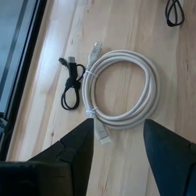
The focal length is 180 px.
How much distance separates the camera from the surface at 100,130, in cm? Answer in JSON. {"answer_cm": 30.4}
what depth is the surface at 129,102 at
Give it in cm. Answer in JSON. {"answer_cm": 30.1}
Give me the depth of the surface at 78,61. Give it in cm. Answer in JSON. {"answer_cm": 36.6}
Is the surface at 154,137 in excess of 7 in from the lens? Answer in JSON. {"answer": false}
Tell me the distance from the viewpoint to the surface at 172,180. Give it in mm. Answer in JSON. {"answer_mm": 69}
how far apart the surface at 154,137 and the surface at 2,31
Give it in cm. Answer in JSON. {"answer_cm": 241.9}
